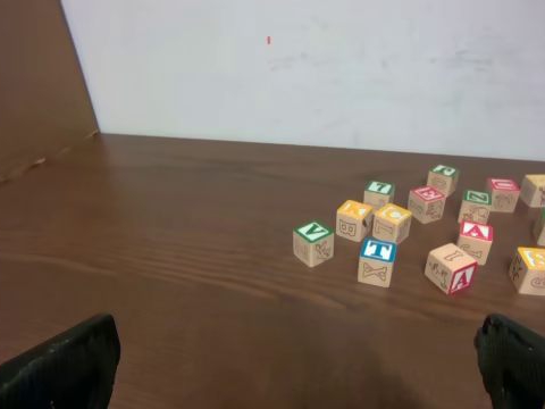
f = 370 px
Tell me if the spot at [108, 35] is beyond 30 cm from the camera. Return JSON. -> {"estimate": true}
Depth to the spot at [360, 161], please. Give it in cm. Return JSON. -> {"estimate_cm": 56.0}
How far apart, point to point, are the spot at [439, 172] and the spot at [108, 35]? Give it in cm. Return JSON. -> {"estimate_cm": 57.1}
